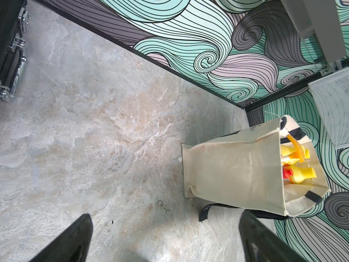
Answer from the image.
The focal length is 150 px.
| longest side of the cream shopping bag at (231, 177) (cm) | 42.0 |
| depth to the cream shopping bag at (231, 177) (cm) | 32.9 |
